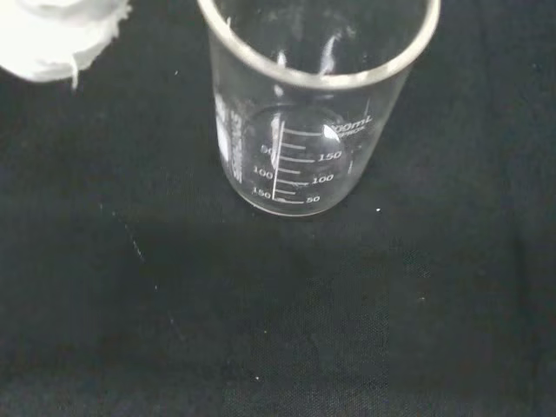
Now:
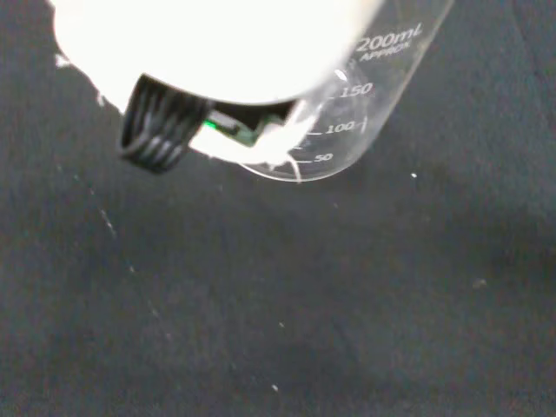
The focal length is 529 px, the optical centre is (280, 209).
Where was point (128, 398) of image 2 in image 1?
[153, 384]
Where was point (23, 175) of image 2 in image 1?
[73, 210]
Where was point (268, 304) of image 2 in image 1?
[256, 316]
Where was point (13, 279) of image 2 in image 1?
[69, 294]
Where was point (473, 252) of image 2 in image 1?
[419, 276]
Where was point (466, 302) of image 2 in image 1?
[408, 316]
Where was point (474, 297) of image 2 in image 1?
[415, 312]
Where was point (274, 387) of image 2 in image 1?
[258, 379]
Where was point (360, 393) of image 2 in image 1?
[320, 385]
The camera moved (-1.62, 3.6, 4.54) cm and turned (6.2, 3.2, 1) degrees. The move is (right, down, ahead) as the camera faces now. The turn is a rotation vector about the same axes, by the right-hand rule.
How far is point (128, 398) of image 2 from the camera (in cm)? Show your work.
In image 1: (153, 384)
Lens distortion: small
Without the rotation = (153, 384) rotated by (-6.2, -3.2, -1) degrees = (119, 456)
Shift in y = 456 - 398 = 58 px
Pixels from centre = 456 - 209 = 247 px
Depth = (focal length * move down - pixels from centre * move ahead) / shift = (529 * 3.6 - 247 * 4.54) / 58 = (1904.4 - 1121.38) / 58 = 783.02 / 58 = 13.5 cm
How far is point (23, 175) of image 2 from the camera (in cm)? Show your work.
In image 1: (73, 210)
Lens distortion: small
Without the rotation = (73, 210) rotated by (-6.2, -3.2, -1) degrees = (37, 272)
Shift in y = 272 - 175 = 97 px
Pixels from centre = 272 - 209 = 63 px
Depth = (focal length * move down - pixels from centre * move ahead) / shift = (529 * 3.6 - 63 * 4.54) / 97 = (1904.4 - 286.02) / 97 = 1618.38 / 97 = 16.7 cm
